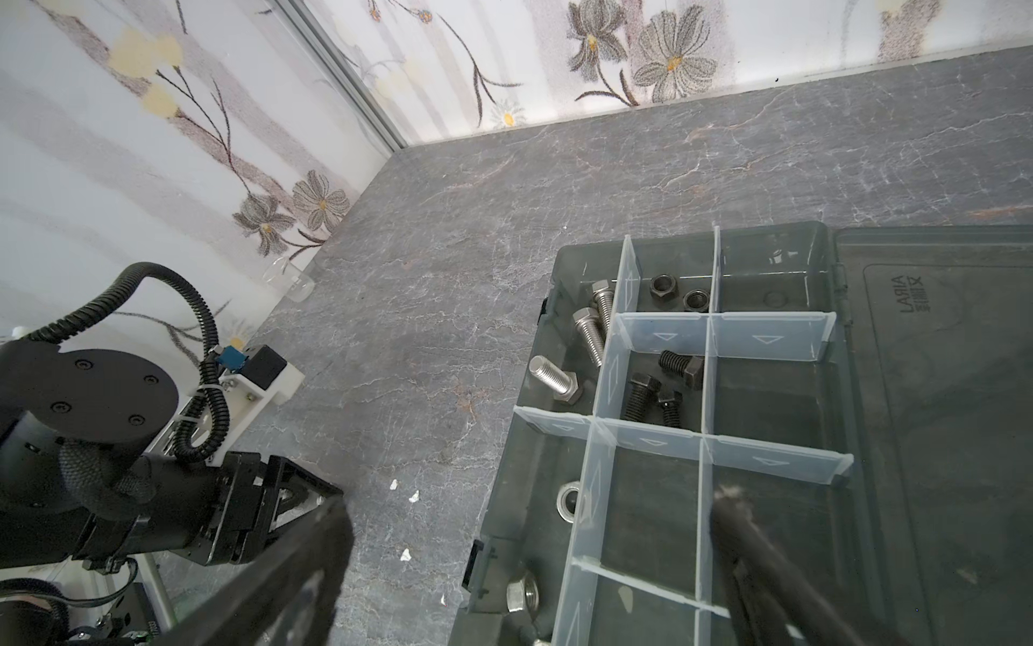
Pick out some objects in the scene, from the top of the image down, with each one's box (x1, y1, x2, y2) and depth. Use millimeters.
- clear plastic organizer box: [515, 227, 854, 646]; 245 mm
- black metal nut: [650, 275, 678, 302]; 316 mm
- silver metal bolt: [592, 280, 614, 339]; 319 mm
- black metal nut: [683, 289, 710, 312]; 292 mm
- silver metal bolt: [573, 308, 604, 368]; 313 mm
- black metal bolt: [659, 350, 704, 390]; 251 mm
- silver metal bolt: [528, 355, 582, 404]; 289 mm
- black metal bolt: [622, 373, 661, 422]; 263 mm
- black metal bolt: [657, 389, 682, 428]; 252 mm
- silver metal nut: [506, 571, 539, 616]; 225 mm

